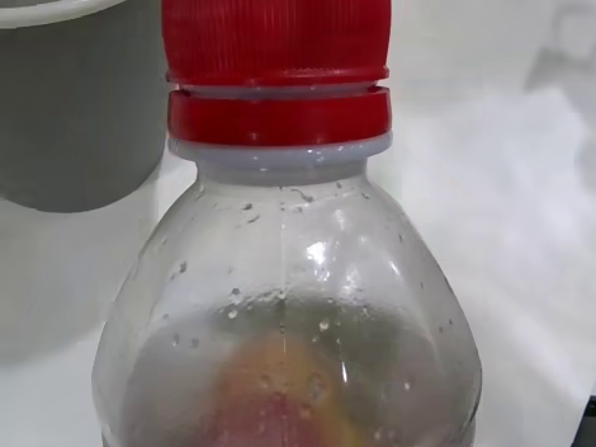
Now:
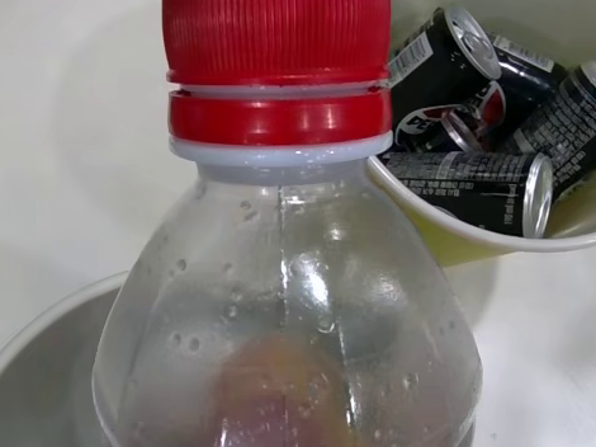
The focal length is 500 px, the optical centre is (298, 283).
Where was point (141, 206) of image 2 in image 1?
out of view
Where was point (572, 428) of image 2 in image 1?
[418, 154]
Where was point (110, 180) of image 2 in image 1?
out of view
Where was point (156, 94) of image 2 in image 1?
out of view
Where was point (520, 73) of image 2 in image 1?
out of view
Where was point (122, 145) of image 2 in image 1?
out of view
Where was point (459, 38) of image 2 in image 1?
out of view
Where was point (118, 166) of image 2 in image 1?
out of view
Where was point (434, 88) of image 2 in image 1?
out of view
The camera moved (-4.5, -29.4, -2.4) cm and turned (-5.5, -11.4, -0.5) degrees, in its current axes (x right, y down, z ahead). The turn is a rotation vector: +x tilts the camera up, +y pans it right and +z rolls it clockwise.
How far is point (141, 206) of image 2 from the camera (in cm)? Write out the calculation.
Match in image 1: out of view, so can't triangulate
Estimated depth ≈ 44.7 cm
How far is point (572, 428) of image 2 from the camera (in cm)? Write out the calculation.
Match in image 1: (418, 154)
Lens distortion: small
With the camera's turn undone = (418, 154) rotated by (5.5, 11.4, 0.5) degrees = (537, 91)
Shift in y = 91 - 428 = -337 px
Pixels from centre = 91 - 283 = -192 px
Depth = (focal length · move down - pixels from centre · move ahead) / shift = (500 · (-29.4) - (-192) · (-2.4)) / (-337) = (-14700 - 460.8) / (-337) = -15160.8 / (-337) = 45.0 cm
